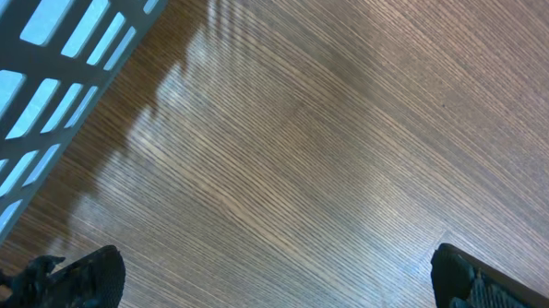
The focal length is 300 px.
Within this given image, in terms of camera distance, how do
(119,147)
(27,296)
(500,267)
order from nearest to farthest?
(27,296), (119,147), (500,267)

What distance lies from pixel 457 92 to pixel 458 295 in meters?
0.210

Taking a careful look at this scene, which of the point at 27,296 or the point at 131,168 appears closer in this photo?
the point at 27,296

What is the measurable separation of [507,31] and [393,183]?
157 mm

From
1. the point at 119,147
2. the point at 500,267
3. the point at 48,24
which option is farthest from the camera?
the point at 500,267

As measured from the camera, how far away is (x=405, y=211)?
0.242 metres

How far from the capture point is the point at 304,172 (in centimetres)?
22.9

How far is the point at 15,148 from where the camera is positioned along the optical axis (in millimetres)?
121

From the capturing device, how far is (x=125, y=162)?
213 millimetres

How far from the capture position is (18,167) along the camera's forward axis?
5.32 inches

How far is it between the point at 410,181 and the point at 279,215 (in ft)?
0.361

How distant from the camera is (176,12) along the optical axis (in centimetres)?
20.9

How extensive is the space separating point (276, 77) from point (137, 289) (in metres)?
0.187

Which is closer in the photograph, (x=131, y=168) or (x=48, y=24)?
(x=48, y=24)

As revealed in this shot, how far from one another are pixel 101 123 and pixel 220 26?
107 millimetres

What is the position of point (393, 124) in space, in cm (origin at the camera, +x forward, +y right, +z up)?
(23.5, 9.4, 2.4)

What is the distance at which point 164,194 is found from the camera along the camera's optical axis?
217 millimetres

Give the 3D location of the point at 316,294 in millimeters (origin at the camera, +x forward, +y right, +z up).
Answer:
(238, 33, -113)

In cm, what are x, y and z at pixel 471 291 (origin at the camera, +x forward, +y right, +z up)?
(7.2, 4.9, -3.4)

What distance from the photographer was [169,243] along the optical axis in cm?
22.1

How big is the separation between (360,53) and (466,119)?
10.6 cm

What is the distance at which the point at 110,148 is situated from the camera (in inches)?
8.29

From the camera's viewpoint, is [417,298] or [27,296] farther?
[417,298]
